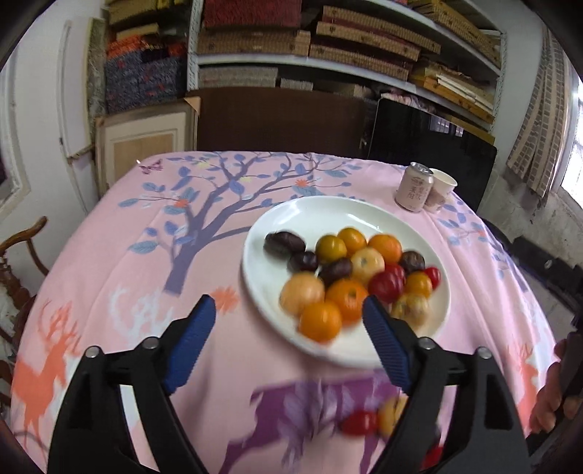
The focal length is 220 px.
Query: If the white plate at [310, 218] stays put, does the red tomato at [361, 423] need a nudge closer to the camera or farther from the camera to meet it?
A. farther
B. closer
Result: A
Query: Which way does the red tomato at [361, 423] need to move relative to the camera to reach the dark brown fruit at [282, 244], farther or closer?
A. closer
B. farther
Result: B
Query: In terms of width, is the dark brown fruit at [282, 244] smaller than 15 mm?
A. Yes
B. No
Result: B
Query: Which way does the dark brown fruit at [282, 244] have to go in the picture to reach the red tomato at [361, 423]? Up or down?
A. up
B. down
Result: B
